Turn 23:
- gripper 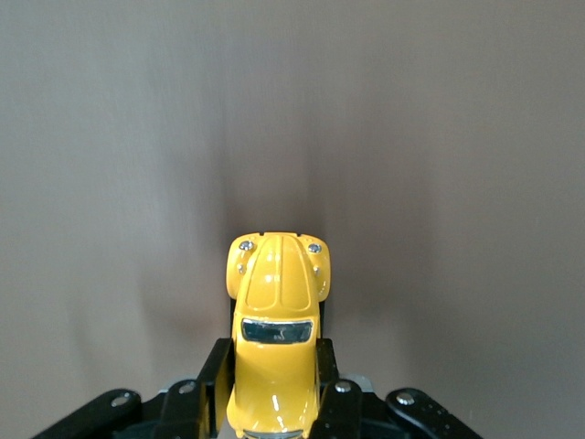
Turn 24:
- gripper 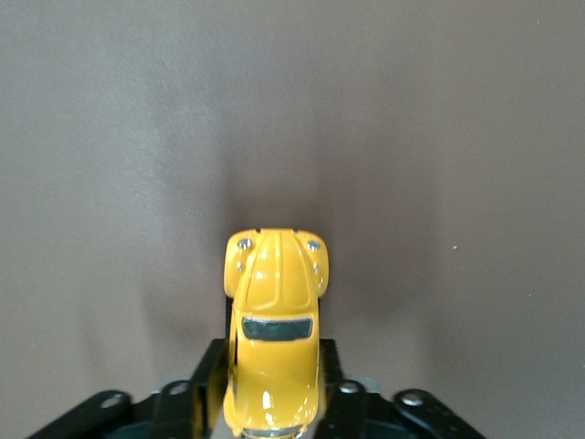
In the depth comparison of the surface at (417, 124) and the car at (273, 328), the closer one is the car at (273, 328).
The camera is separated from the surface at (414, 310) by 7.4 inches.
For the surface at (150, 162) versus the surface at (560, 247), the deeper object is the surface at (560, 247).
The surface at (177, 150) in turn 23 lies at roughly 6.5 inches from the camera.
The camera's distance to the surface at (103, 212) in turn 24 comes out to 6.3 inches.
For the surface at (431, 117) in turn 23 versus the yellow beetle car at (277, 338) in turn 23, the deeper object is the surface at (431, 117) in turn 23.
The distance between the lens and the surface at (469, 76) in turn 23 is 7.1 inches.
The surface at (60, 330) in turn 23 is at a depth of 6.6 inches.
